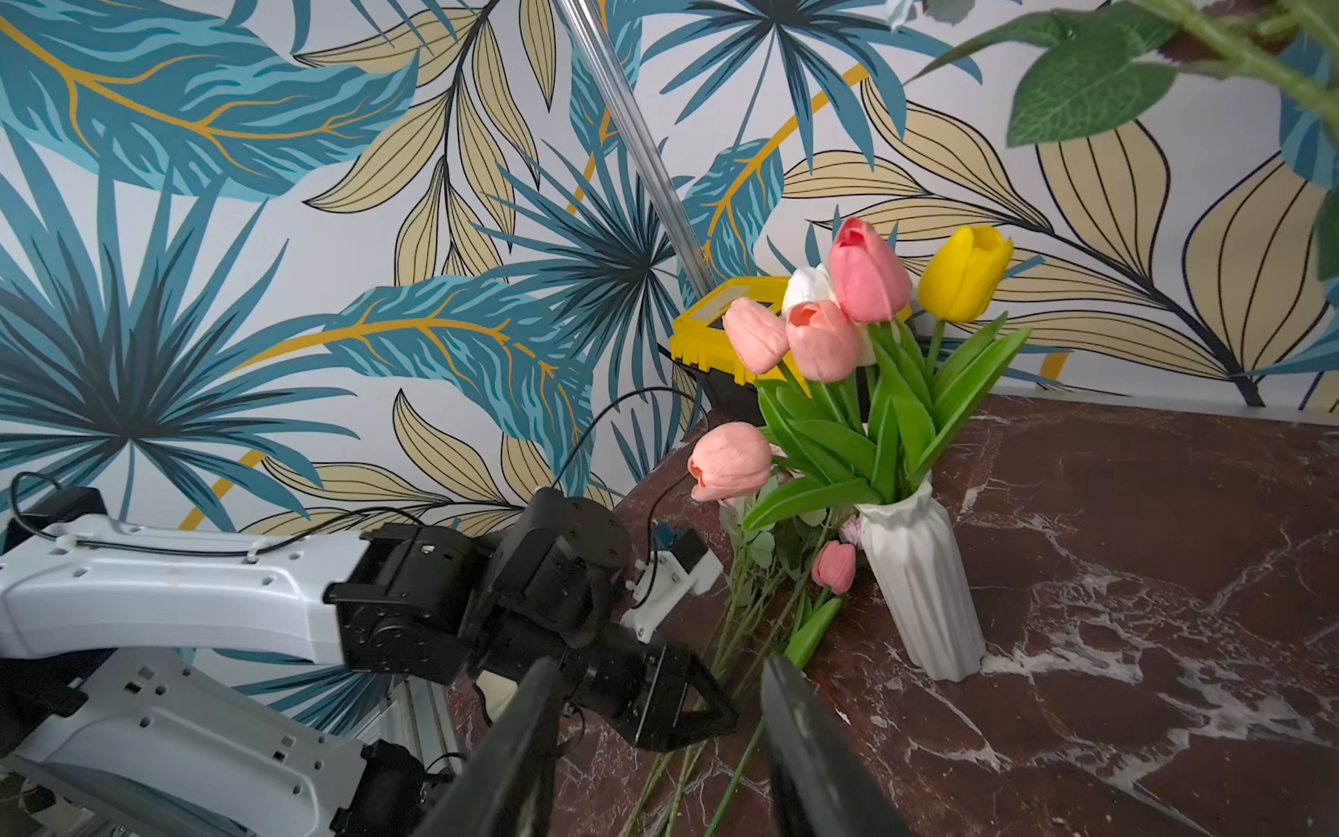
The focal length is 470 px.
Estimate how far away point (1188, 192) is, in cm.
39.7
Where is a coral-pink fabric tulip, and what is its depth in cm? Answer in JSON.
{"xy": [872, 280], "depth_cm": 21.4}
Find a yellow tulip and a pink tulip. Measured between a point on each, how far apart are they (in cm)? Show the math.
Yellow tulip: at (969, 266), depth ≈ 22.8 cm
Pink tulip: at (755, 329), depth ≈ 27.0 cm
Offset in the image plane ≈ 9.8 cm
Depth offset = 27.0 - 22.8 = 4.2 cm
Total distance = √(offset in the image plane² + depth offset²) = √(9.8² + 4.2²) = 10.7 cm
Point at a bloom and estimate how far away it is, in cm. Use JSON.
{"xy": [834, 565], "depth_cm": 43.7}
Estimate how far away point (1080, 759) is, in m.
0.311
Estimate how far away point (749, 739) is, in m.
0.417
